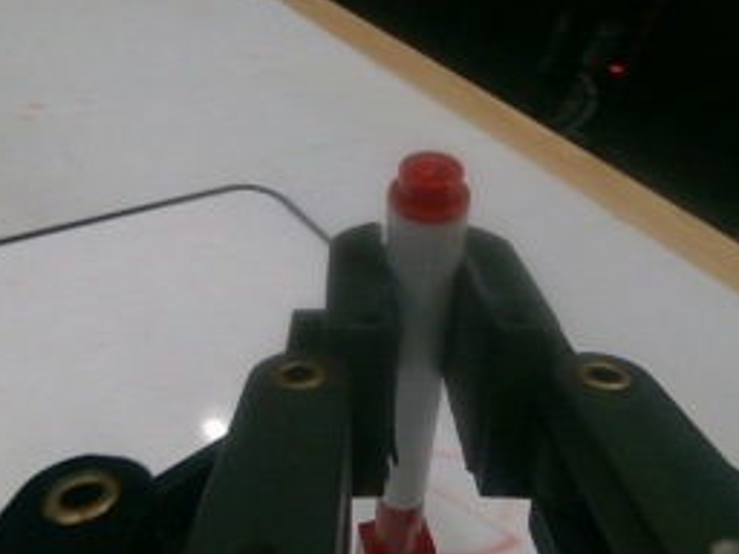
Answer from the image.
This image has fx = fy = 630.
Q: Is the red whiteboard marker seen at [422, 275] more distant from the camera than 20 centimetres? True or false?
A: false
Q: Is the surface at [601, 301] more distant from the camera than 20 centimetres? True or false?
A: true
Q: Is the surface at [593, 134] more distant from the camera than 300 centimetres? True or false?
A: false
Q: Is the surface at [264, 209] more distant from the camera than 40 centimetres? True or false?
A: false
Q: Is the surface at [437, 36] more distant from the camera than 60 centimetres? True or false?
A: true
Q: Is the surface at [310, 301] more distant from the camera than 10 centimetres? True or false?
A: true
